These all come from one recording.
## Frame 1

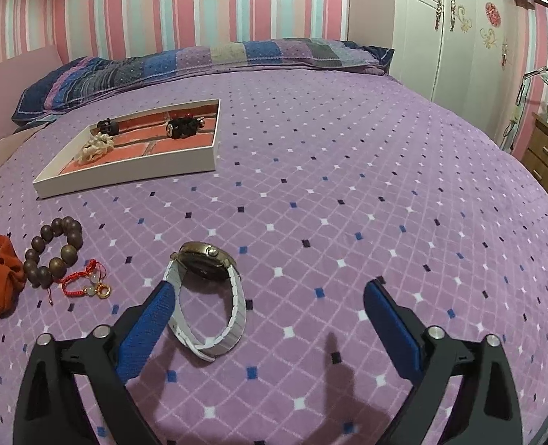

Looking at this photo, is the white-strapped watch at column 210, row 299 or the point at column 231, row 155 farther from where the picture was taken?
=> the point at column 231, row 155
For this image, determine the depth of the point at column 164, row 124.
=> 42.8cm
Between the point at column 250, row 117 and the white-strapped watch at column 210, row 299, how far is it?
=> 37.8cm
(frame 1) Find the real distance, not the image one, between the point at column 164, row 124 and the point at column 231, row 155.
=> 23.0cm
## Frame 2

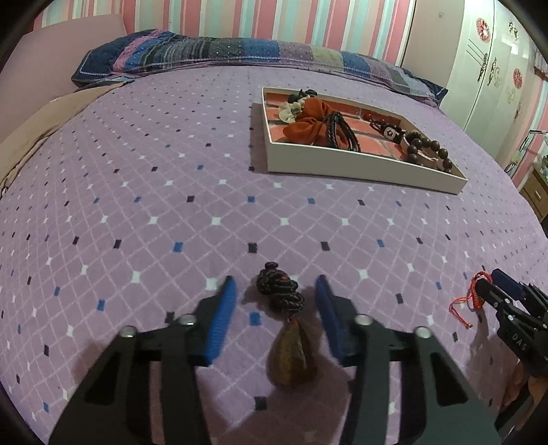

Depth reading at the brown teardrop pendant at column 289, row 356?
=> 9.2cm
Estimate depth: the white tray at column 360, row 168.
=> 21.2cm
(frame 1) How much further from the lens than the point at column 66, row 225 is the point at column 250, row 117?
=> 24.3cm
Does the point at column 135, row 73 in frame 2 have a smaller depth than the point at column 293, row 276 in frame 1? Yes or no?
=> no
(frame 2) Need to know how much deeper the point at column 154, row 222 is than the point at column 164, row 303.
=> 3.9cm
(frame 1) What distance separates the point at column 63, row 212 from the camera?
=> 22.7cm
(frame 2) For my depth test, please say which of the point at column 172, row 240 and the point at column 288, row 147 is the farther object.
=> the point at column 288, row 147
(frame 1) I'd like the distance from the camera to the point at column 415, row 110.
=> 56.6cm
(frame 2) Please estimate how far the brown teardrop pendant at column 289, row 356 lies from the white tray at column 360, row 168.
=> 19.6cm
